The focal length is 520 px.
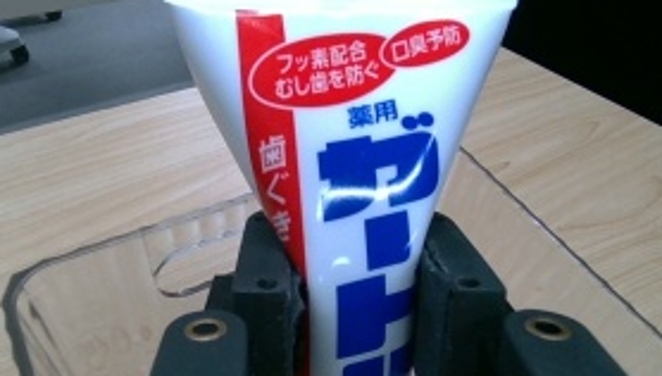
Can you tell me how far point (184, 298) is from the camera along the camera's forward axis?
23.4cm

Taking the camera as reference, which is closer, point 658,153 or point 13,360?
point 13,360

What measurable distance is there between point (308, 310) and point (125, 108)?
0.312 m

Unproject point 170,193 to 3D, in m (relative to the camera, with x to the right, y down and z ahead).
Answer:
(-0.092, 0.003, 0.288)

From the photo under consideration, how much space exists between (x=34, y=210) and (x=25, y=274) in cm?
5.1

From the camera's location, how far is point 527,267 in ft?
0.877

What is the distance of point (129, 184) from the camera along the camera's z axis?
0.955 feet

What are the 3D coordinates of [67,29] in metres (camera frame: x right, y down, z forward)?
(-0.998, -0.600, 1.917)

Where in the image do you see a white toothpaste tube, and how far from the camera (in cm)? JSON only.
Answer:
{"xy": [358, 208], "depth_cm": 8.2}

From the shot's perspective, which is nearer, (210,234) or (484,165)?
(210,234)

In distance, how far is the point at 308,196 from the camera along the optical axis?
81 mm

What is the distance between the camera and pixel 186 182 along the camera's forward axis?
0.975 feet

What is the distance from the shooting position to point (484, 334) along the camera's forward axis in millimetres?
78

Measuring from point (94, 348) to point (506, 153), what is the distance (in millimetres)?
270

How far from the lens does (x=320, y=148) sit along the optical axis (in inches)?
3.14

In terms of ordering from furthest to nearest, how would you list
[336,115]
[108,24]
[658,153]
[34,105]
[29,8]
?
[108,24] > [34,105] > [29,8] > [658,153] > [336,115]

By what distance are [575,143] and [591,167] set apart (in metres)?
0.026

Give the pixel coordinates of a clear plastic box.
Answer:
(144, 279)

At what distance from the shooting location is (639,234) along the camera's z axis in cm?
29.6
